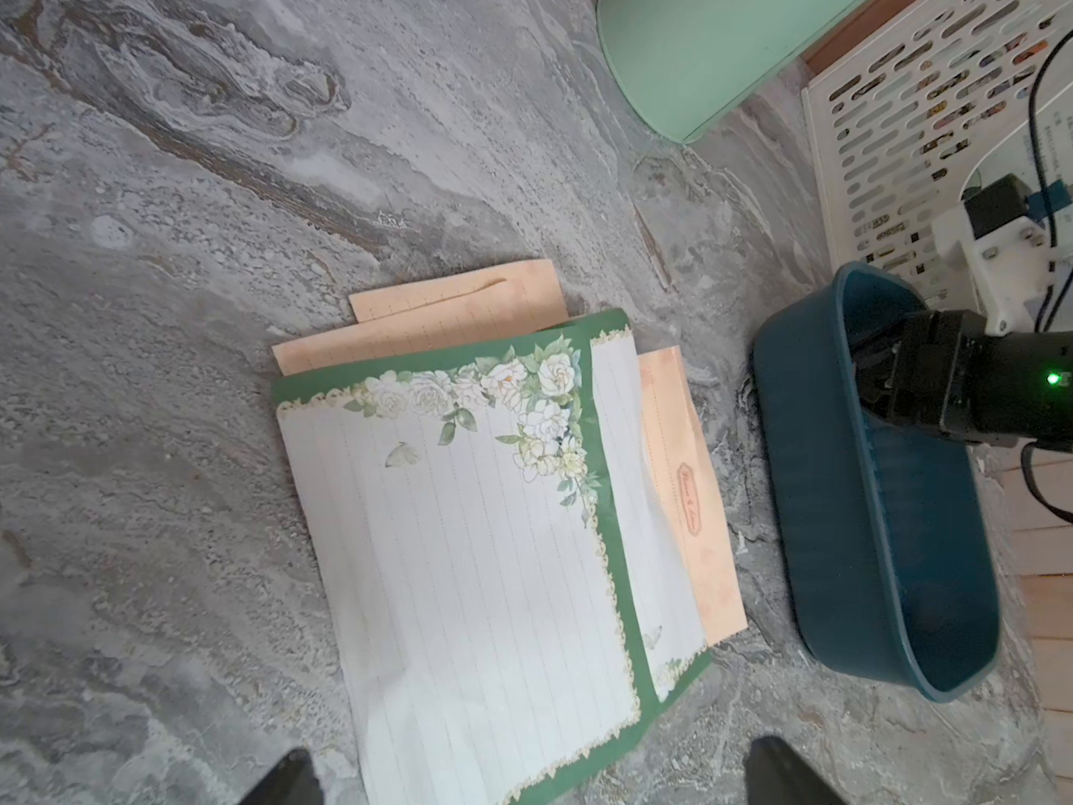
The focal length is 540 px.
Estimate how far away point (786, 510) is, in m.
0.33
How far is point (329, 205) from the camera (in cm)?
21.1
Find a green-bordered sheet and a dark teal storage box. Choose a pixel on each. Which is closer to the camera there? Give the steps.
Green-bordered sheet: pixel (519, 630), depth: about 20.8 cm
Dark teal storage box: pixel (891, 579), depth: about 28.1 cm
Comparison: 20.8 < 28.1
Closer: green-bordered sheet
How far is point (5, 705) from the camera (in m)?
0.14
